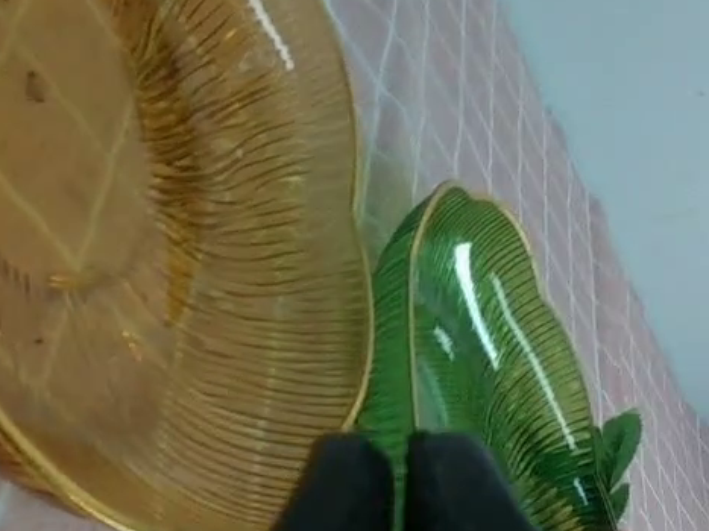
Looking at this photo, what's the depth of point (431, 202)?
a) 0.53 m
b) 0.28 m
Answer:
a
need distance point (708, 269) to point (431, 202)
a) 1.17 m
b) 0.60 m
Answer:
b
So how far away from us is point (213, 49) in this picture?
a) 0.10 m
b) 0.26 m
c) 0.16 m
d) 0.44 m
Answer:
d
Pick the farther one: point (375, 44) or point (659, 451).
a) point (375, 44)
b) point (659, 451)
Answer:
b
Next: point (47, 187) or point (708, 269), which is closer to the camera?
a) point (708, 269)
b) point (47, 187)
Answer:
b
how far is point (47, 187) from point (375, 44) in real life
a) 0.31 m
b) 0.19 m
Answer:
a
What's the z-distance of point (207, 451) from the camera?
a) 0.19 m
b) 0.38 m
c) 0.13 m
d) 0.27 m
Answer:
b
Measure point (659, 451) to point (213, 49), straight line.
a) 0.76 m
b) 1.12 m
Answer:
a
